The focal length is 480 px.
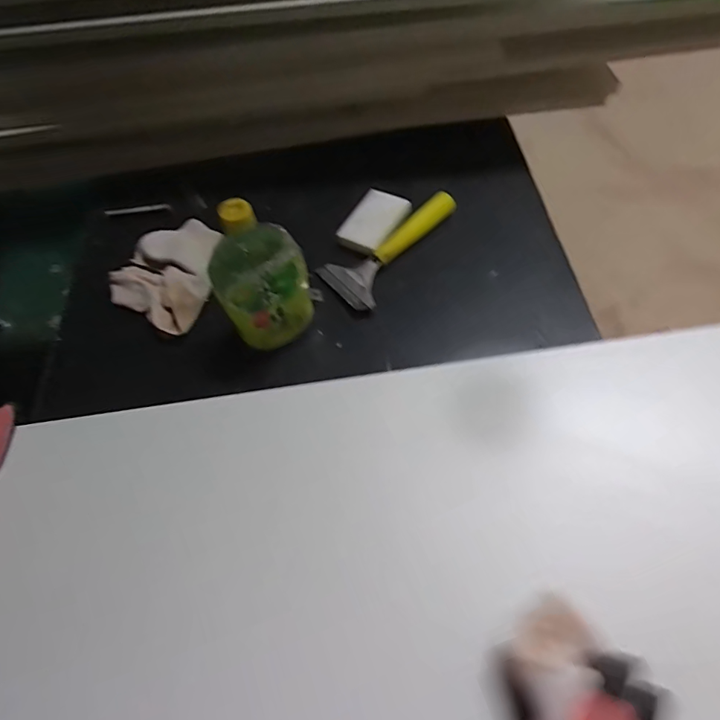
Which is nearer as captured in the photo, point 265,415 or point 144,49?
point 265,415

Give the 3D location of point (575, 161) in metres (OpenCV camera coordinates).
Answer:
(0.809, -0.745, 1.822)

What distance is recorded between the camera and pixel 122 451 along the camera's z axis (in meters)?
0.533

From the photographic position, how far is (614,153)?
5.938 ft

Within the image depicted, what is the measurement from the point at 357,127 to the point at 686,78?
164.0cm

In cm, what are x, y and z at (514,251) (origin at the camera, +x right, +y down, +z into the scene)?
(20.7, -14.6, 65.1)

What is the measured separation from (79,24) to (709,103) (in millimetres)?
2028

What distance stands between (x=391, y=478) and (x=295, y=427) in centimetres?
12.0

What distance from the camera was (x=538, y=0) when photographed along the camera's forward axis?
2.093ft

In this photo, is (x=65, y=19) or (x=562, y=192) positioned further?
(x=562, y=192)

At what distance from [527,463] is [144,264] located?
551mm

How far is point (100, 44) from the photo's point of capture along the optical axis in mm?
619

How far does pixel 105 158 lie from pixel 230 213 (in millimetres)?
472

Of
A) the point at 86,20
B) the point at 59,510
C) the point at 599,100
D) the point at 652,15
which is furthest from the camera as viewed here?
the point at 599,100

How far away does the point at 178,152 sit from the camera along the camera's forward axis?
0.768 meters

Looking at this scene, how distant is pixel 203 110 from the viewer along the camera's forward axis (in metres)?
0.680

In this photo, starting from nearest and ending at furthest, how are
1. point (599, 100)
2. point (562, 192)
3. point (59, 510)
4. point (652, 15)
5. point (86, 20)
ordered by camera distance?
1. point (59, 510)
2. point (86, 20)
3. point (652, 15)
4. point (599, 100)
5. point (562, 192)

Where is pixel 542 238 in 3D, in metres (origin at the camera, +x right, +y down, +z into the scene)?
(0.244, -0.163, 0.649)

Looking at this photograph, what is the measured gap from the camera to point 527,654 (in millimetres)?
364

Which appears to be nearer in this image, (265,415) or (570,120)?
(265,415)

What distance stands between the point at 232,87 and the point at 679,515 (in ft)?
2.392

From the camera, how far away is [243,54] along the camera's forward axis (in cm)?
64.6

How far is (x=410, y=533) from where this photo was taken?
508 millimetres
